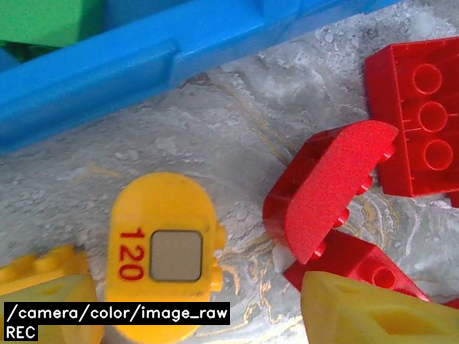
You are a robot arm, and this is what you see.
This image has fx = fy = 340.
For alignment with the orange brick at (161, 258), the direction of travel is left.
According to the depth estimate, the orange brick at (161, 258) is 12 centimeters from the camera.
